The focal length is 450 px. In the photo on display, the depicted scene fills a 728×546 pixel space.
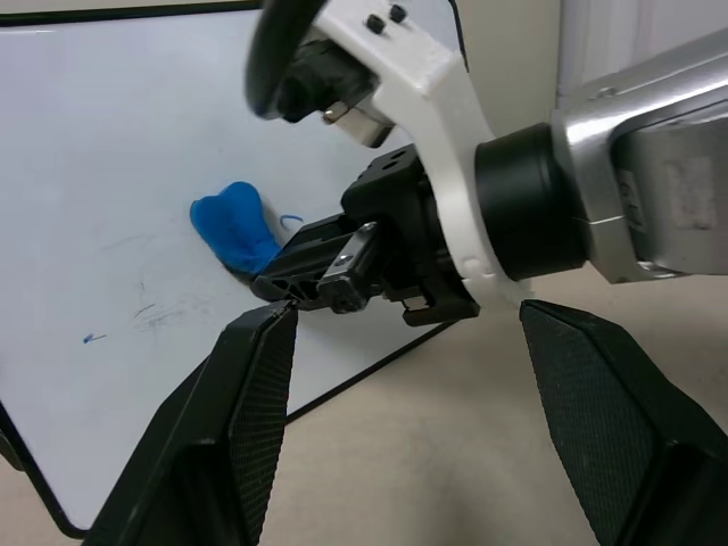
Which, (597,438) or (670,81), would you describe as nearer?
(597,438)

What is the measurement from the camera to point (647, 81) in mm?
107

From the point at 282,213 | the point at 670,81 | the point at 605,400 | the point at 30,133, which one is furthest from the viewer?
the point at 282,213

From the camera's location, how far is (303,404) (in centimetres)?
27.2

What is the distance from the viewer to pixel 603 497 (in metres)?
0.071

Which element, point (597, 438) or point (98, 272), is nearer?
point (597, 438)

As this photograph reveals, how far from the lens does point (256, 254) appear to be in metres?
0.232

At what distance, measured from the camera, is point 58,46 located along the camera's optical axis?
196 mm

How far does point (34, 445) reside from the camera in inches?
7.73

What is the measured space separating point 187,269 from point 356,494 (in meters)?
0.142

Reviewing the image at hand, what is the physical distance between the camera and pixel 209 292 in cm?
23.8

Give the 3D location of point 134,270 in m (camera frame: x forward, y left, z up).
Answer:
(0.218, 0.113, 0.002)

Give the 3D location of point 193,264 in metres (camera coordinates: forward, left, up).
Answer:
(0.232, 0.089, 0.005)

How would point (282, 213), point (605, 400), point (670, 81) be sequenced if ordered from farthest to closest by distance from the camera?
point (282, 213) → point (670, 81) → point (605, 400)

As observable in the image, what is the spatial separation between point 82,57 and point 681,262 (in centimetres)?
24.5

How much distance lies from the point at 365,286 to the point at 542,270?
0.055 metres

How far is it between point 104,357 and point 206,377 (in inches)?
6.94

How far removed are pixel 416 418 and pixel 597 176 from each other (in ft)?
0.608

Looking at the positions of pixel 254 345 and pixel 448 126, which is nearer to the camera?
pixel 254 345

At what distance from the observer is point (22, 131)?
19.1 centimetres

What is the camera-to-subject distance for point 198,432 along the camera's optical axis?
0.061m

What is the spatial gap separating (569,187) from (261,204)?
173 millimetres

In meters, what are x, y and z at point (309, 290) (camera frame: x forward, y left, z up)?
(0.166, 0.020, -0.006)
